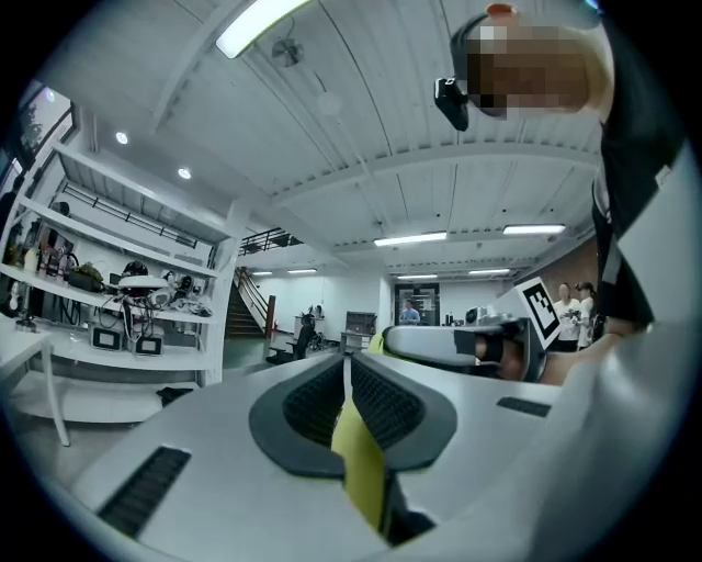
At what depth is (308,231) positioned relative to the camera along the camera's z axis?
327.9cm

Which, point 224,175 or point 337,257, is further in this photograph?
point 337,257

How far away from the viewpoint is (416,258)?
14.997 ft

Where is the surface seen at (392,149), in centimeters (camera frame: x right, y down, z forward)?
(48.4, -136.4, 150.6)

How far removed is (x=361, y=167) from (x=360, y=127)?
0.450m

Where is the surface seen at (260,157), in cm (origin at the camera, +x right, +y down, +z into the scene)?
(-105.1, -143.4, 161.8)

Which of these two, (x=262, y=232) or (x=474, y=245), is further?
(x=262, y=232)

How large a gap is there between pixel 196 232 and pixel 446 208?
11.019 feet

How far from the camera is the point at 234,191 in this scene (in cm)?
180.8

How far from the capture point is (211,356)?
145.6 cm

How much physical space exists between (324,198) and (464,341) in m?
2.641

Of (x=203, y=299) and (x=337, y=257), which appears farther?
(x=337, y=257)

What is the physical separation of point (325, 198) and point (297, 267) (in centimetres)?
369.5

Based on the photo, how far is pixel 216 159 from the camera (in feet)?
4.925

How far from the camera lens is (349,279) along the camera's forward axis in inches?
199.52

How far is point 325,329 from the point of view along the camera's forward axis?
493.5 centimetres

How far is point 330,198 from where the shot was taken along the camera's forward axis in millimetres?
2385

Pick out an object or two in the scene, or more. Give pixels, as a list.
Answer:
- cloth (359, 467)
